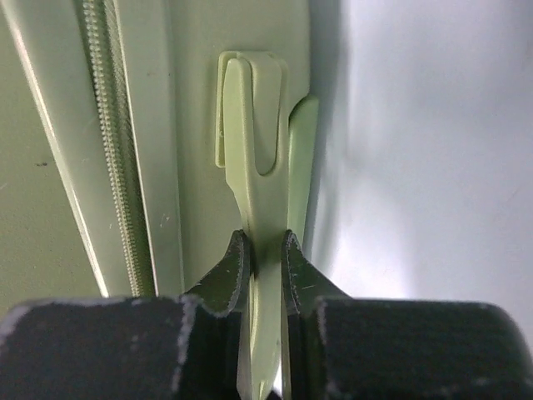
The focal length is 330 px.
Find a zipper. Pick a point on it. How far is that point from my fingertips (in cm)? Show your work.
Where the fingertips would meet: at (266, 235), depth ≈ 14.9 cm
Zipper: at (102, 37), depth ≈ 11.6 cm
Ahead = object depth − fingertip depth = 11.6 − 14.9 = -3.3 cm
Right of the fingertips ≈ -5.8 cm
Down from the fingertips ≈ -7.4 cm
Distance = √(ahead² + right² + down²) = √((-3.3)² + (-5.8)² + (-7.4)²) = 10.0 cm
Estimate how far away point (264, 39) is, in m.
0.138
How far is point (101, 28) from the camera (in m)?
0.115
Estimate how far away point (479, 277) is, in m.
0.145
